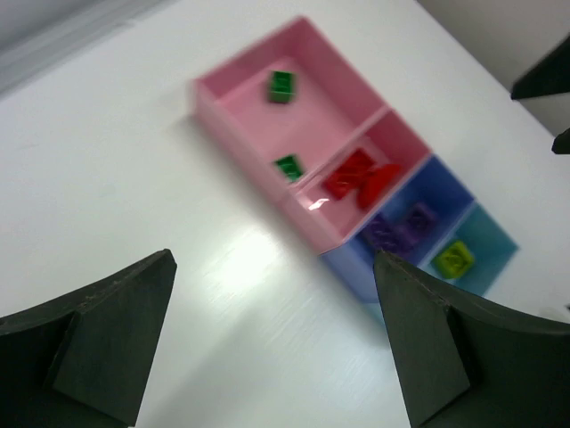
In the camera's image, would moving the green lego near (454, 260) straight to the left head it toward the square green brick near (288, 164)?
Yes

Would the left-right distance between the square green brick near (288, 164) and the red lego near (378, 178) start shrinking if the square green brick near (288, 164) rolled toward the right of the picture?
Yes

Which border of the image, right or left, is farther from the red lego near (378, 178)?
Left

